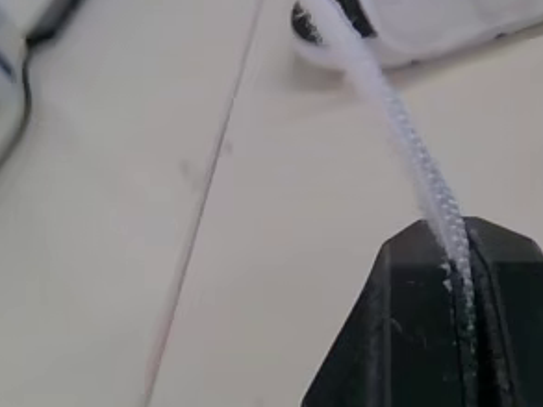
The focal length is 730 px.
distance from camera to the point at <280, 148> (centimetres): 34
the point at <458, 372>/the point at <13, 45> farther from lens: point at <13, 45>
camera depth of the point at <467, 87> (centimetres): 30
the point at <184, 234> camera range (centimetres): 32
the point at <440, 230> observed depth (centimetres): 8
